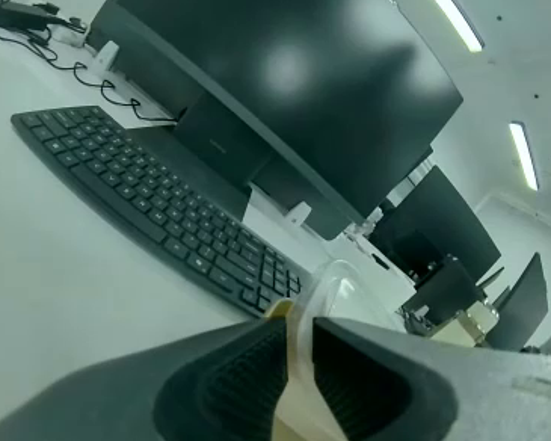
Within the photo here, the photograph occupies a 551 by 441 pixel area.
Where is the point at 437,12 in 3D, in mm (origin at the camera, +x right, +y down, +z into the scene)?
(1749, -2291, 1569)

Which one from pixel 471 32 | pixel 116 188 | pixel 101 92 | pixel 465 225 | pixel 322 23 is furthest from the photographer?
pixel 471 32

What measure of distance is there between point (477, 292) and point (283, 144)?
0.93 metres

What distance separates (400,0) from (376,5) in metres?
2.97

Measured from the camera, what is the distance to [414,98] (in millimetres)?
301

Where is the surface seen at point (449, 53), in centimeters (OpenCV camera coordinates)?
(206.5, -200.0, 187.8)

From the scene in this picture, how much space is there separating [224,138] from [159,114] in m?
0.17

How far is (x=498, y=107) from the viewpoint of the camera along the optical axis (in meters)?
1.91

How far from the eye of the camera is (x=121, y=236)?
17.3 cm

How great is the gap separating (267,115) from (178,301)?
0.831 feet

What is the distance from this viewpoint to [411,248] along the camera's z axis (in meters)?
0.81

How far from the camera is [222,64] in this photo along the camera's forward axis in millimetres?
268

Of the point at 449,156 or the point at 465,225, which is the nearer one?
the point at 465,225

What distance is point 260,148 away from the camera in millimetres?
392

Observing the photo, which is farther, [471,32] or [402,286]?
[471,32]

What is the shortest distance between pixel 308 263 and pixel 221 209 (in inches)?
8.34

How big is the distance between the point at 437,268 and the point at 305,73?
74.1cm

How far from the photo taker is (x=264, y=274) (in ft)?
0.84

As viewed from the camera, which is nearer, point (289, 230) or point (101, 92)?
point (101, 92)

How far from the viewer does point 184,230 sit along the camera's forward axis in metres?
0.22

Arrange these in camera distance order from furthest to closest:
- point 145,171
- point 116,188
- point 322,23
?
point 322,23 → point 145,171 → point 116,188

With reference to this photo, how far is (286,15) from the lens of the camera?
249 mm

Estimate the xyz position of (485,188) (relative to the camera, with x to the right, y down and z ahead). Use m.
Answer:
(3.391, -0.478, 2.814)
